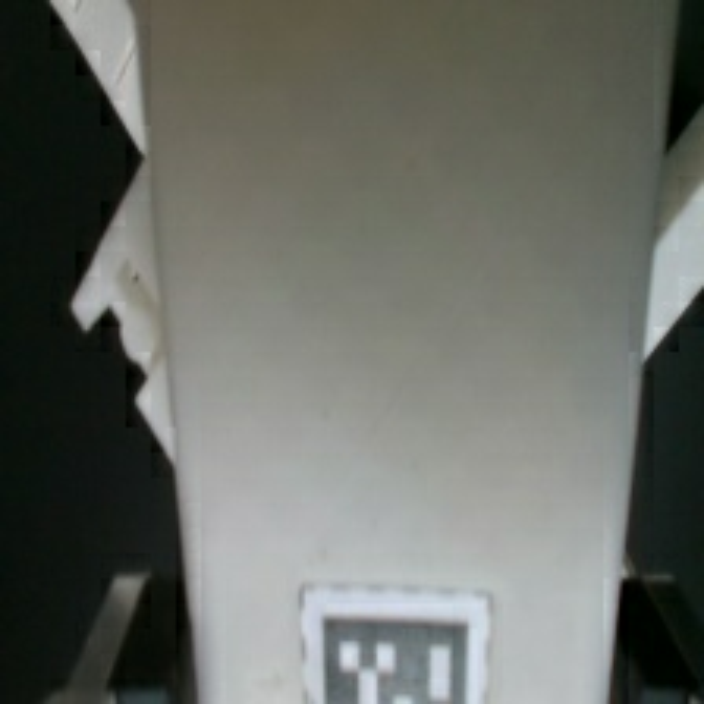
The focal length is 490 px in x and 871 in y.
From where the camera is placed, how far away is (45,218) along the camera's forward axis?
22.9cm

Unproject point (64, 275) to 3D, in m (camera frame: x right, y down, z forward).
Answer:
(-0.137, -0.019, 0.234)

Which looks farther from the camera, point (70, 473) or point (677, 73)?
point (70, 473)

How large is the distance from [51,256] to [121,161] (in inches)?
1.77

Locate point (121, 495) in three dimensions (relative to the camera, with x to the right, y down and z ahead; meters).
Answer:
(-0.122, 0.043, 0.258)

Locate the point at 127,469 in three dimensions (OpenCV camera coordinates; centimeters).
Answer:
(-11.7, 3.5, 25.5)

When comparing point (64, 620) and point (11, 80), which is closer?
point (11, 80)

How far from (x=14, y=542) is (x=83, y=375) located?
0.247 ft

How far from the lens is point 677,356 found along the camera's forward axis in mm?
232

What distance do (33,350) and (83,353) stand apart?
25 millimetres

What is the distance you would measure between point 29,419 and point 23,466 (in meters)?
0.02

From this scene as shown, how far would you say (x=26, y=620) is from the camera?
27.8cm

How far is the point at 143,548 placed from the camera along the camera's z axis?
26.4 centimetres

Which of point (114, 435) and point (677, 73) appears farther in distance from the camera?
point (114, 435)

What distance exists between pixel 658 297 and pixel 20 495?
0.31 meters

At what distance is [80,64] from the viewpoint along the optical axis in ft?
0.70

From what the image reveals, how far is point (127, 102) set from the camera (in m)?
0.19

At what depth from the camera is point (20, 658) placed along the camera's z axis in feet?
0.93

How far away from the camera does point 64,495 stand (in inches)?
10.22

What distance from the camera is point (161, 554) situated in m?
0.26

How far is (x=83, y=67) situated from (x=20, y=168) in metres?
0.04
